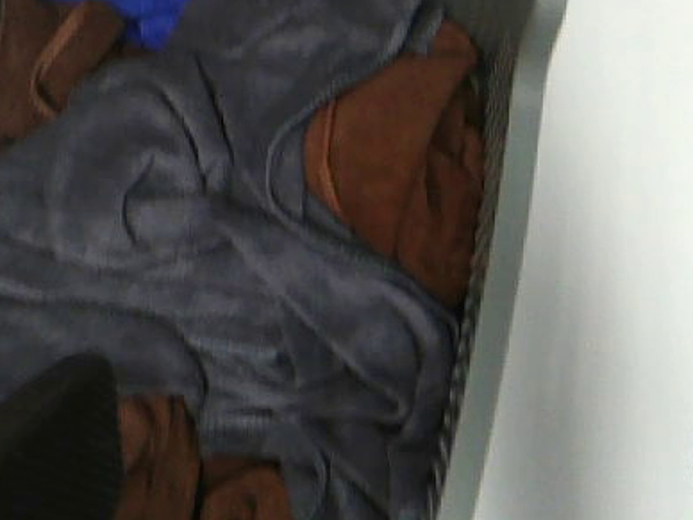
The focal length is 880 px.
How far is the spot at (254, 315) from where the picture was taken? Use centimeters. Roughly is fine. 39 cm.
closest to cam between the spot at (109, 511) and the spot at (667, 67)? The spot at (109, 511).
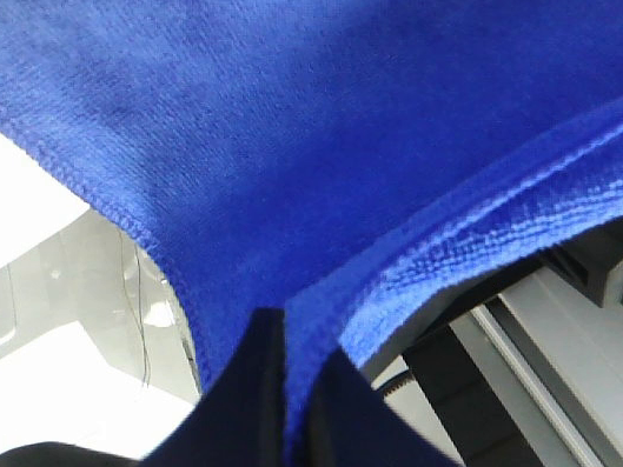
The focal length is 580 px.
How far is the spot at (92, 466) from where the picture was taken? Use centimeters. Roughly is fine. 23 cm.
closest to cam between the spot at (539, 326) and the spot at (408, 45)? The spot at (408, 45).
